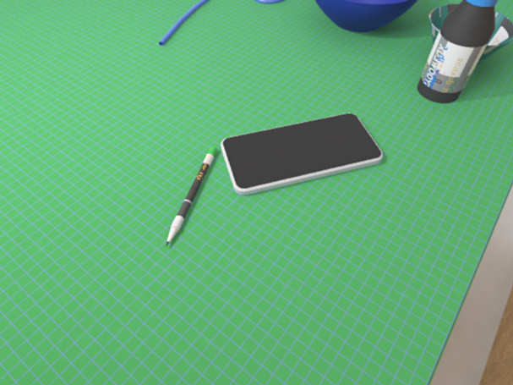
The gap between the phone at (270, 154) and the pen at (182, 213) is 0.4 cm.
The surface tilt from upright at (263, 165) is 90 deg.
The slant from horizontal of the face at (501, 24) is 62 deg.
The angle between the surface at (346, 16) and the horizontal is 55 deg.
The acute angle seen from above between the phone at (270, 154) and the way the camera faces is 75 deg.
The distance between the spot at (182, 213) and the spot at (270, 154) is 10.6 cm.
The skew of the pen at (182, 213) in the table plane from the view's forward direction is 17 deg.
